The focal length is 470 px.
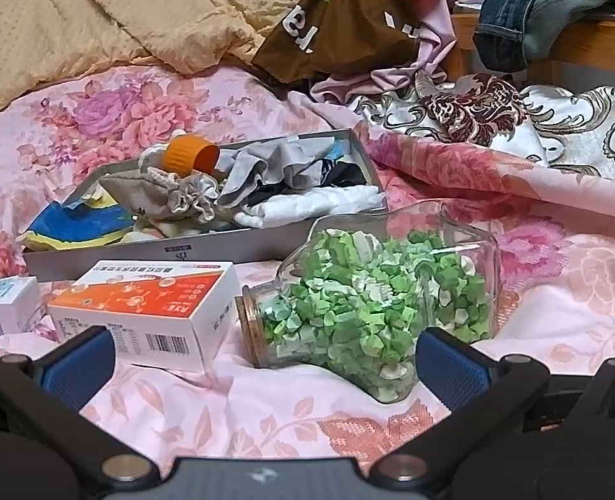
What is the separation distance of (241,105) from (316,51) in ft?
0.544

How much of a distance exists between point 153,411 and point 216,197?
0.203m

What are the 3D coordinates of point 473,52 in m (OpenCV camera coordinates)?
(0.272, -0.308, 0.672)

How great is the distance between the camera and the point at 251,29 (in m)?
0.852

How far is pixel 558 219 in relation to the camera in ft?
1.095

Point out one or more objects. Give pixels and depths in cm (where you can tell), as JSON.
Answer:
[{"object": "tray", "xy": [196, 251]}, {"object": "jar", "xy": [361, 310], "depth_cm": 27.3}, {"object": "orange box", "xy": [145, 315], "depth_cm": 29.2}]

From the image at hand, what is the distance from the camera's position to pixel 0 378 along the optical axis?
7.4cm

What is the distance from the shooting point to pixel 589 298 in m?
0.267

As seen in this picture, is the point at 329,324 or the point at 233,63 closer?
the point at 329,324

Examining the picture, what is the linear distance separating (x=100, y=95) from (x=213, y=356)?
689 mm

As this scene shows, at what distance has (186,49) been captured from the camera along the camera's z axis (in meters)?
0.806

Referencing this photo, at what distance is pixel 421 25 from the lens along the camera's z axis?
67.0 centimetres

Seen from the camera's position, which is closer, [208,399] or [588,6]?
[208,399]

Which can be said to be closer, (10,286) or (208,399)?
(208,399)

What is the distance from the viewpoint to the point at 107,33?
847 mm

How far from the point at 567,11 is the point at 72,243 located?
591 mm

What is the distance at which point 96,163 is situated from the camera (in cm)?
70.9

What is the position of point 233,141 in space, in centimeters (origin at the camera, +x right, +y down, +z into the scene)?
(-11.2, -16.6, 70.2)
